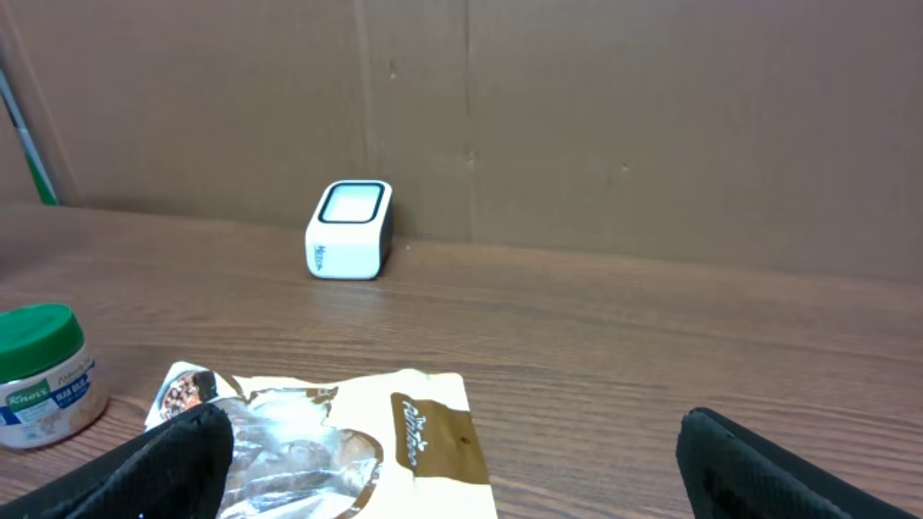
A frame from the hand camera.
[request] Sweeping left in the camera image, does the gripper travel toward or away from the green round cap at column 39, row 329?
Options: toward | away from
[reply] toward
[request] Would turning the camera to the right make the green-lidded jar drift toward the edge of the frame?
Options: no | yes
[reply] yes
